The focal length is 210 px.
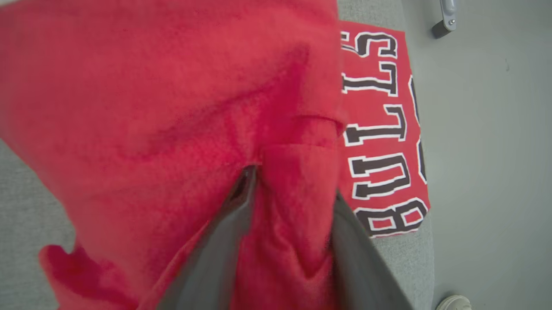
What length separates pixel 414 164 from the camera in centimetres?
14.1

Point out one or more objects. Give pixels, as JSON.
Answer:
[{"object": "red garment", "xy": [172, 86]}]

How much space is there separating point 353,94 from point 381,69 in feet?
0.103

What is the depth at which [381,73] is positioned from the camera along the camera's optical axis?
0.133m

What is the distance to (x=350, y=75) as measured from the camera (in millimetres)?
124

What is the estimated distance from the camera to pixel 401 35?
15.0 centimetres

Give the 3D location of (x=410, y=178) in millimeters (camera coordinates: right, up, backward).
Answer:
(90, -16, -138)

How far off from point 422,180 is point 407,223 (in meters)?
0.032

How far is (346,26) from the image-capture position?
13.1 centimetres

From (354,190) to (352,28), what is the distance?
10.2 cm

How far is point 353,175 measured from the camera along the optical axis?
0.414 ft

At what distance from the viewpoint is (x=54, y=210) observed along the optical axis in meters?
0.111

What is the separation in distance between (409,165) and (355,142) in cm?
4.5

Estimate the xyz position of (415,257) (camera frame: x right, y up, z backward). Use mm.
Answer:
(116, -84, -169)

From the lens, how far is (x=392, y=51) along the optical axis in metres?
0.142
